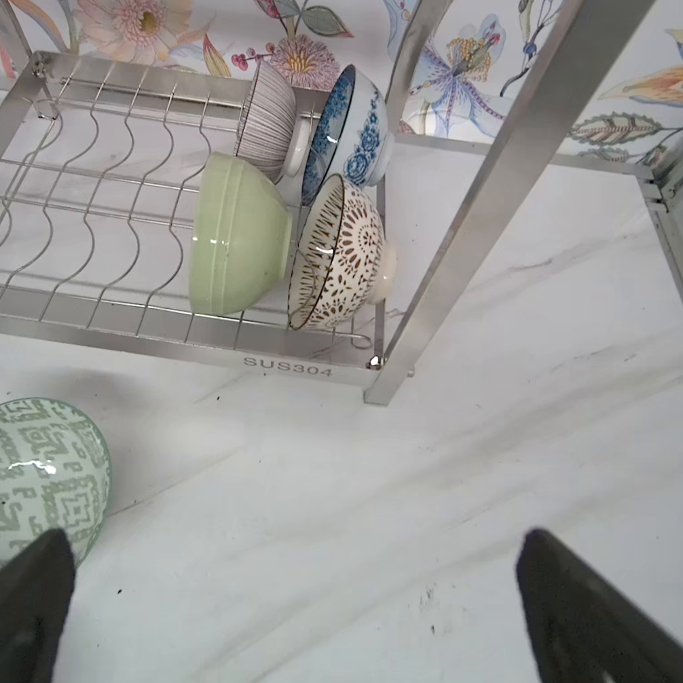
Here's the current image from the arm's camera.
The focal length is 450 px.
Q1. Left or right: which way does the blue floral bowl at (352, 142) travel to reach the green bowl at (243, 218) in this shot?
A1. left

Q2. Would a 0.2 meters advance of the gripper push its fingertips past the spot where they're even with the blue floral bowl at (352, 142)? (yes/no)
A2. No.

Q3. Avoiding the blue floral bowl at (352, 142): gripper up or down in frame?
A3. down

